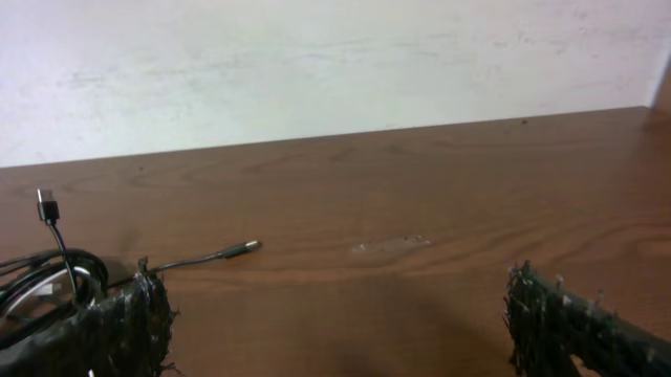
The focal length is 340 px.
Of the point at [43, 301] and the point at [448, 18], the more remote from the camera is the point at [448, 18].
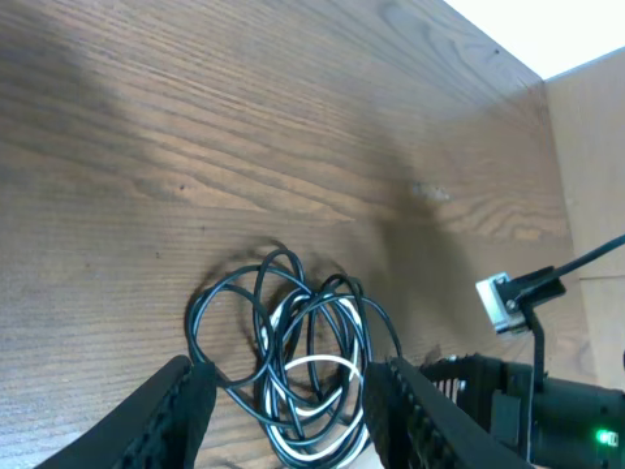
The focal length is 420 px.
Of the point at [130, 21] and the point at [91, 330], the more remote from the camera is the point at [130, 21].
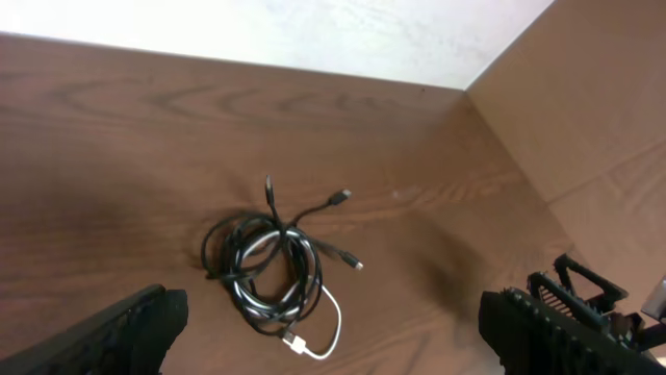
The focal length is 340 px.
Of the point at [316, 160] and the point at [229, 295], the more remote from the camera is the point at [316, 160].
